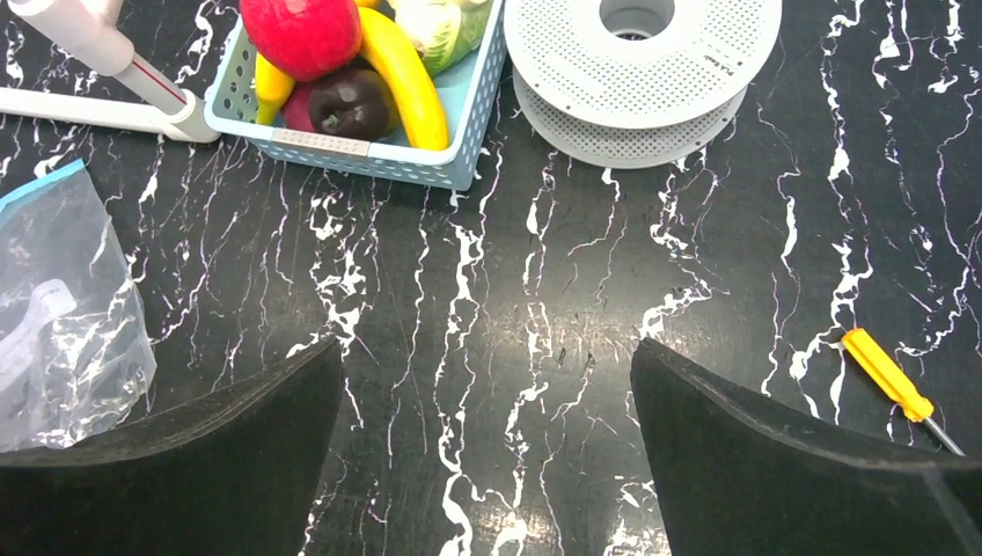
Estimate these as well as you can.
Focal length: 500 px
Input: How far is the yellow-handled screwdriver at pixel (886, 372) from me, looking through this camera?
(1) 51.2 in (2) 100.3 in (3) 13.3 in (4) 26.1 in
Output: (3)
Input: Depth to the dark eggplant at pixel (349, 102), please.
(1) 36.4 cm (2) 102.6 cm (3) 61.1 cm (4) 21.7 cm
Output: (1)
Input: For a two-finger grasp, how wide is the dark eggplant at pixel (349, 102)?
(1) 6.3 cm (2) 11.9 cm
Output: (1)
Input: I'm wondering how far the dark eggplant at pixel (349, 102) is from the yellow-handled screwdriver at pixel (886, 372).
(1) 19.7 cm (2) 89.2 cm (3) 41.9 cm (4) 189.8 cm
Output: (3)
